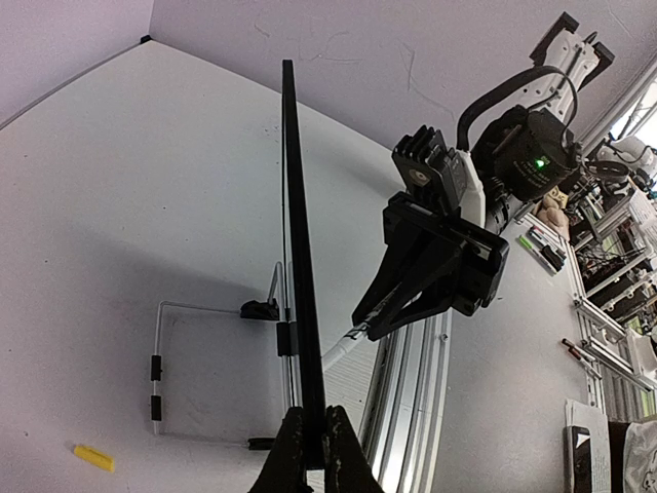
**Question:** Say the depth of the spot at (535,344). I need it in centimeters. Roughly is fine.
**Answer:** Depth: 56 cm.

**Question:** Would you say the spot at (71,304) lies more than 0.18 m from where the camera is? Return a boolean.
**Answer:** true

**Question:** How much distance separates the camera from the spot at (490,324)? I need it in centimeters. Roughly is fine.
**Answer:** Its depth is about 55 cm.

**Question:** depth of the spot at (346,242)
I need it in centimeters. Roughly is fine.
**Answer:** The spot at (346,242) sits about 54 cm away.

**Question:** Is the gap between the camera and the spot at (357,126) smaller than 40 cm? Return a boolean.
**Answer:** false

